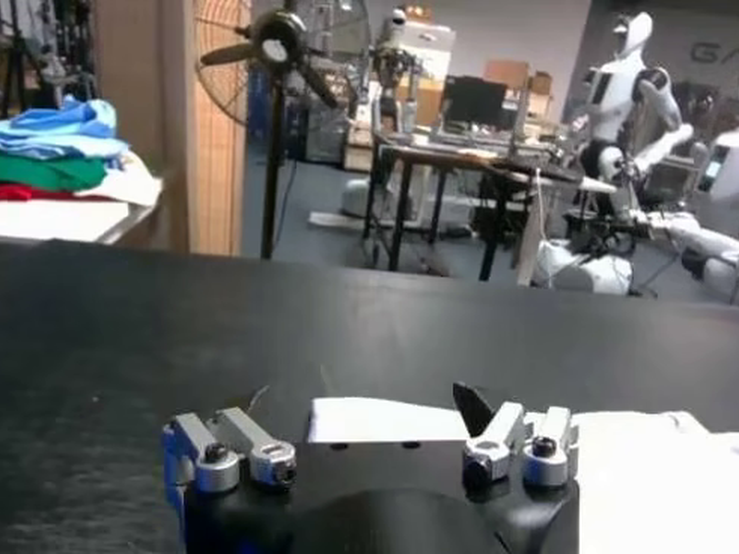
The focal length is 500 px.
Less than 49cm from the camera: is that where the shirt at (661, 483) is?
=> yes
Is the gap between the camera and the surface at (146, 494) smaller than 60cm?
=> yes
How far off is the surface at (507, 310) from whoever took this picture? Tell me briefly.
=> 56.7cm, roughly.
Depth check: is the surface at (420, 449) in front of the surface at (202, 115) from the camera's point of view?
=> yes
What's the distance from my viewpoint to the surface at (289, 327)? Tell me briefly.
=> About 46.4cm.
Looking at this photo, is the surface at (416, 223) farther from the camera than the surface at (208, 517)?
=> yes
